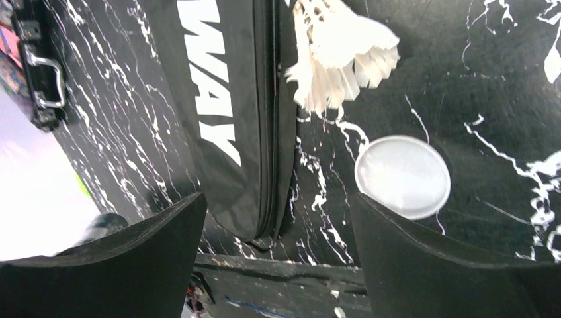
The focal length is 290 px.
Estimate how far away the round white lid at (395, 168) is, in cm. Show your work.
Real span ≈ 6.6 cm
Opposite edges: (365, 150), (447, 199)
Span in pixels = √((447 − 365)² + (199 − 150)²) = 96 px
Depth = focal length × real span / span in pixels = 290 × 6.6 / 96 = 19.9 cm
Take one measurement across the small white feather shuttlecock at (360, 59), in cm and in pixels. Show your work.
Real span ≈ 6.1 cm
Opposite edges: (298, 53), (396, 64)
Span in pixels = √((396 − 298)² + (64 − 53)²) = 99 px
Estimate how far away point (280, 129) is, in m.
0.255
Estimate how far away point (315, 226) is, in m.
0.287
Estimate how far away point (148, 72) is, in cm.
34.0
